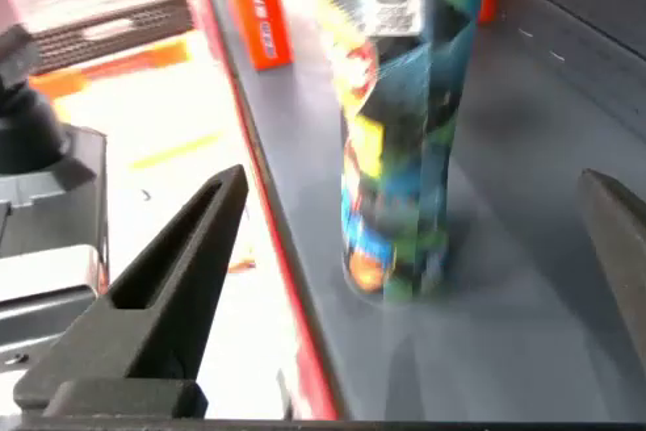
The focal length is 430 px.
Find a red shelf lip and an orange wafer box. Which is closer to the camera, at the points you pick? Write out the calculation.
Red shelf lip: at (321, 397), depth ≈ 21.0 cm
Orange wafer box: at (252, 22), depth ≈ 40.0 cm
Comparison: 21.0 < 40.0
Closer: red shelf lip
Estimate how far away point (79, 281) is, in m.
0.386
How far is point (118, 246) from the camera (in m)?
0.480
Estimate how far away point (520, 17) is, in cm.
45.6
